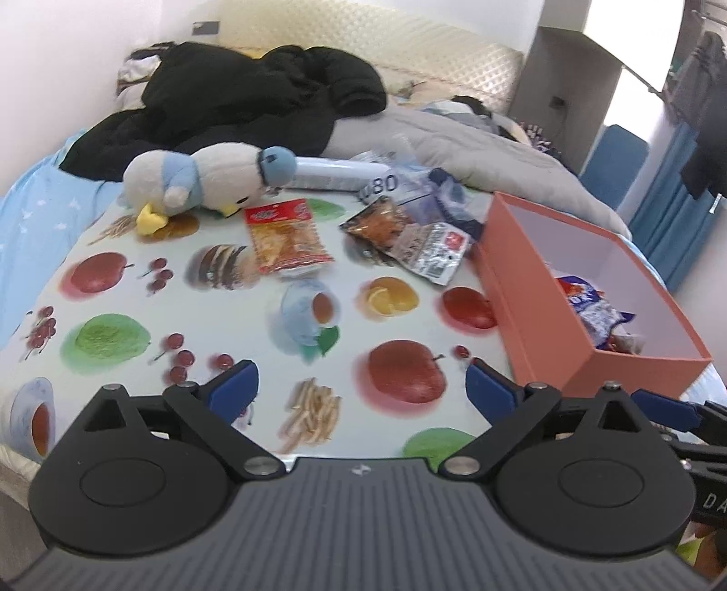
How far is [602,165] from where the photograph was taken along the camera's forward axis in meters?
1.490

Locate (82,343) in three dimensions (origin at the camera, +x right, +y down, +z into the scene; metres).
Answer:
(-0.289, 0.061, 0.258)

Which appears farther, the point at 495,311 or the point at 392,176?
the point at 392,176

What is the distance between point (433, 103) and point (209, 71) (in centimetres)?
99.7

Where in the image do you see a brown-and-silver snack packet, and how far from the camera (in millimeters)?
(406, 239), 493 millimeters

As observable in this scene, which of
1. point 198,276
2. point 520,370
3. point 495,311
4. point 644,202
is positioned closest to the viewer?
point 520,370

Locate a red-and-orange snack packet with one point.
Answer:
[286,239]

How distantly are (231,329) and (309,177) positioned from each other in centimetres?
34.1

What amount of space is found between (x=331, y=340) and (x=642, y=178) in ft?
8.283

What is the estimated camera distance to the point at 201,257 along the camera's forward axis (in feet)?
1.349

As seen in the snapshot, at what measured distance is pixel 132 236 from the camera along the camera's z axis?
0.407 meters

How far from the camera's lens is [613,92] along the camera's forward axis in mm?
1301

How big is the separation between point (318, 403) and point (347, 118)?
66.8cm

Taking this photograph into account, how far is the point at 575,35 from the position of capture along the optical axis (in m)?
1.191

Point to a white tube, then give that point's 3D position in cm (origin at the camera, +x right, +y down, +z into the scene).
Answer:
(341, 173), at (-3.8, -20.0, 58.9)

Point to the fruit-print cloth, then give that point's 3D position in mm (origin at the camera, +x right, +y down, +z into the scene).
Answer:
(113,291), at (-295, 8, 325)

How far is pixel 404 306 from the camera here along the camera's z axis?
0.424 metres

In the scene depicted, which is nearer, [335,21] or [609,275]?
[609,275]

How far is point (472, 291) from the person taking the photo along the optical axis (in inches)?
18.87

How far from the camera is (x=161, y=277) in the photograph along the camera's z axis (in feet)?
1.197

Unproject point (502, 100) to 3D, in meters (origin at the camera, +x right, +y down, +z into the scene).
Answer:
(0.869, -1.143, 1.752)
